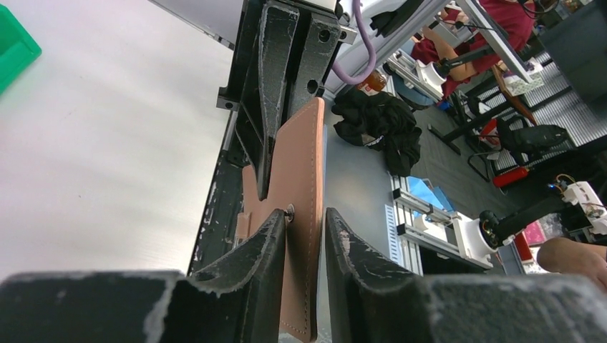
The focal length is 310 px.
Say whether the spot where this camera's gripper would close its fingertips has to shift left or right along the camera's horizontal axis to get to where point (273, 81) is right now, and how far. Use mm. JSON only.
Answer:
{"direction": "left", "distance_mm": 20}

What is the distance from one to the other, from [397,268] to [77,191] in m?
0.494

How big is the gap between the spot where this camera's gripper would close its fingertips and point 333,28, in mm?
120

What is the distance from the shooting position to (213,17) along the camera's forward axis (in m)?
0.767

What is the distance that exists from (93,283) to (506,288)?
0.045 meters

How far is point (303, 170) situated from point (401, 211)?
0.792m

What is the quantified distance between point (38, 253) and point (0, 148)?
150mm

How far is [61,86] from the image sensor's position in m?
0.481

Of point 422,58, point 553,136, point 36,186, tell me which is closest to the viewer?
point 36,186

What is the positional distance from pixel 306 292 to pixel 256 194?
4.33 inches

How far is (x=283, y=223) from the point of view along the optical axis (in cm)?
12.6

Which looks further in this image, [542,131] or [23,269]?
[542,131]

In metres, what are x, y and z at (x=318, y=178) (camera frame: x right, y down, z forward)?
(0.005, 0.003, 0.139)

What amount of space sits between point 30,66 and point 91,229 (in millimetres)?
274

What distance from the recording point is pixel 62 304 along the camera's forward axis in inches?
1.27

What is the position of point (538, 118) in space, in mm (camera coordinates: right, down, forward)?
(3003, -699, 3999)

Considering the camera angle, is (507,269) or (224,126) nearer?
(224,126)

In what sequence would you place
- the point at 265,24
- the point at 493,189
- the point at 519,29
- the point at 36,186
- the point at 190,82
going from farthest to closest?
the point at 493,189 → the point at 519,29 → the point at 190,82 → the point at 36,186 → the point at 265,24

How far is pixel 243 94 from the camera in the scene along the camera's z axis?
228 mm

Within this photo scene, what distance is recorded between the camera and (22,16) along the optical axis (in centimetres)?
49.4

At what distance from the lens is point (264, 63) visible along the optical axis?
0.194 metres

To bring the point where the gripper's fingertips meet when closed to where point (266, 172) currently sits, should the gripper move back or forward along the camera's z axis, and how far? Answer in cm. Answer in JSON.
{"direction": "forward", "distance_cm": 5.0}

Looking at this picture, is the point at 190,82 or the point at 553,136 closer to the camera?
the point at 190,82

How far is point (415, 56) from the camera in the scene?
155.3cm

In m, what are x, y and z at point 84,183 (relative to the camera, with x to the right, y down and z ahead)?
(-0.321, 0.016, 0.439)

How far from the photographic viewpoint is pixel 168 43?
2.143 feet

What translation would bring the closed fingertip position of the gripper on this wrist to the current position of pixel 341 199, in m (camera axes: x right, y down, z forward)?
(0.083, 0.046, 0.608)
